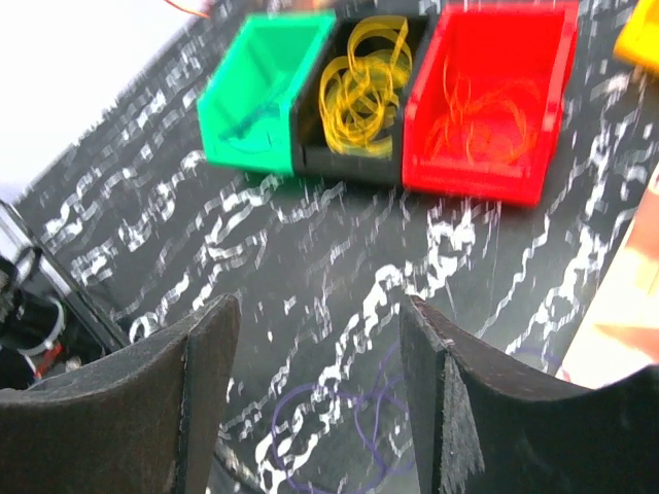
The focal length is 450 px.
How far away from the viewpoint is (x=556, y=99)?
1.133 ft

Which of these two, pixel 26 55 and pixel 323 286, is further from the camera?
pixel 26 55

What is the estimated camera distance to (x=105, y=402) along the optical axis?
0.06 m

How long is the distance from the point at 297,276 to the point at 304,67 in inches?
8.55

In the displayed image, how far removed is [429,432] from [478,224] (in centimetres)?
33.0

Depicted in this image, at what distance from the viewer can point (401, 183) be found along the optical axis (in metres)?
0.42

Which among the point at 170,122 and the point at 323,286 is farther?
the point at 170,122

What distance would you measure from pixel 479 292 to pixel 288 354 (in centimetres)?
17.7

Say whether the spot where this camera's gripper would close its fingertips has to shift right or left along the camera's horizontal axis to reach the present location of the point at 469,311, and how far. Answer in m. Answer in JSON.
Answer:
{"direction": "right", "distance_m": 0.121}

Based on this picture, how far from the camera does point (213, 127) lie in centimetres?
51.1

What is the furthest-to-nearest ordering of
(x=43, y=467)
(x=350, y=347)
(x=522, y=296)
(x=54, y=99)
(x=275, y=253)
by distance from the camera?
(x=54, y=99) → (x=275, y=253) → (x=350, y=347) → (x=522, y=296) → (x=43, y=467)

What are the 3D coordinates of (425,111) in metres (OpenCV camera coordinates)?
(0.088, -0.123, 0.406)

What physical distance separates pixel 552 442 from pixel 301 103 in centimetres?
43.3

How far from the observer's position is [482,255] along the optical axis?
1.275 ft

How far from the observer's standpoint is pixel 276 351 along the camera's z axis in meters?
0.41

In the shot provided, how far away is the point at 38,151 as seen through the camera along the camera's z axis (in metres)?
0.71

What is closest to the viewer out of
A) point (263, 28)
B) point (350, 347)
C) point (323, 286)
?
point (350, 347)

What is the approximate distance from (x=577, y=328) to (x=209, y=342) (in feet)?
1.03

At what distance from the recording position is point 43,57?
2.191 ft

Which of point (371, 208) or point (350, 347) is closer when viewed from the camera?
point (350, 347)

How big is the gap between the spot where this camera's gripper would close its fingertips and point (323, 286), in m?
0.28

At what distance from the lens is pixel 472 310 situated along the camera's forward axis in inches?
14.52

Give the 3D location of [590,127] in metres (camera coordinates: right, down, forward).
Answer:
(0.245, -0.112, 0.411)

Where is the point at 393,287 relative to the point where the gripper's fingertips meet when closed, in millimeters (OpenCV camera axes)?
(63, 18, 254)

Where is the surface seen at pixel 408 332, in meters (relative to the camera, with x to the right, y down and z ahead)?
(0.023, 0.025, 0.129)

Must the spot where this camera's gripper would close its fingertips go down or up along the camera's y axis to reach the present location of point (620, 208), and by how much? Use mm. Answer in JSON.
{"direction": "up", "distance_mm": 51}

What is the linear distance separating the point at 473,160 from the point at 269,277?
0.763ft
